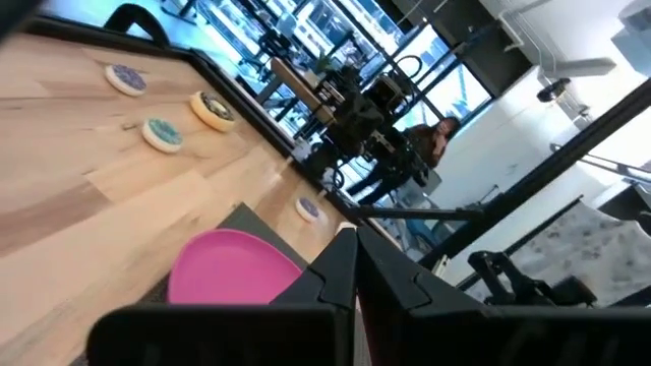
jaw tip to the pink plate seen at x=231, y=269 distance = 26.1 centimetres
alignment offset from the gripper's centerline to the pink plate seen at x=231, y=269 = 10.9 centimetres to the left, 14.0 centimetres down
